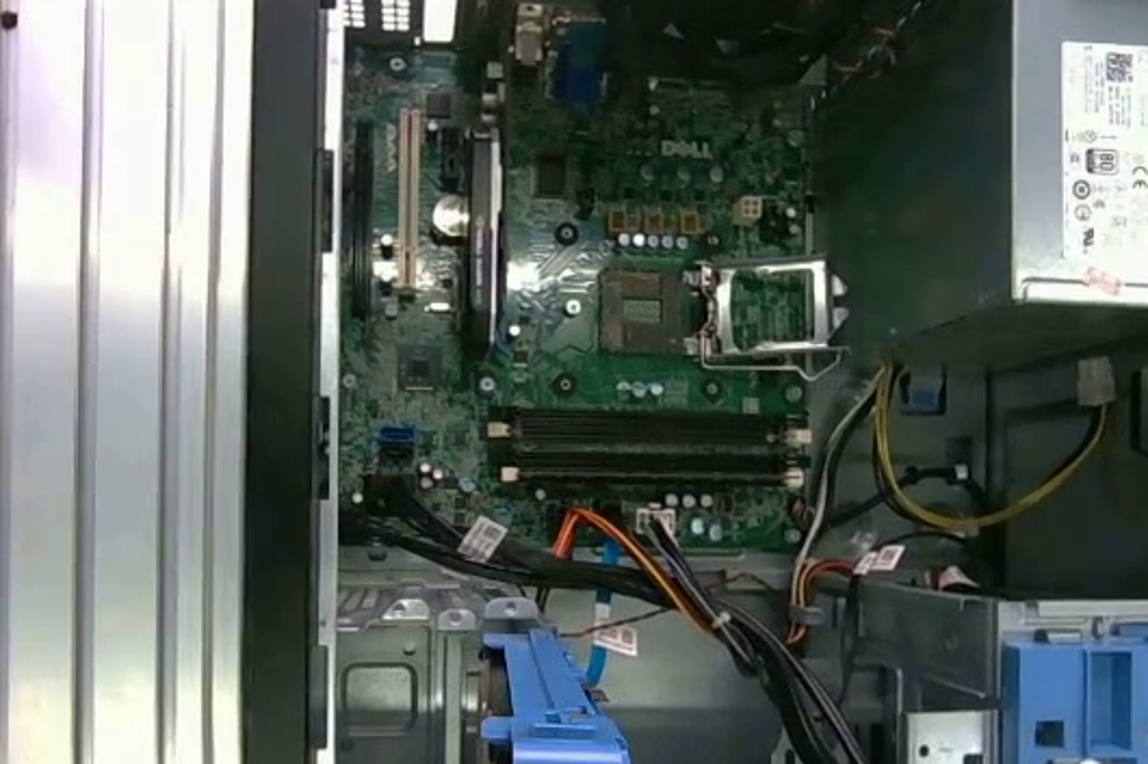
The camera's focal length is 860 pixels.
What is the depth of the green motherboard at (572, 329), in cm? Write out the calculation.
Actual size ≈ 19.8 cm
Opposite edges: (566, 502), (580, 106)
Size in pixels = √((580 - 566)² + (502 - 106)²) = 396 px
Distance from the camera = focal length · actual size / size in pixels = 860 · 19.8 / 396 = 43.0 cm
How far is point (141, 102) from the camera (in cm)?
42.4
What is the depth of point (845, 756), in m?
0.35
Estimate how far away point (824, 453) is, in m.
0.44
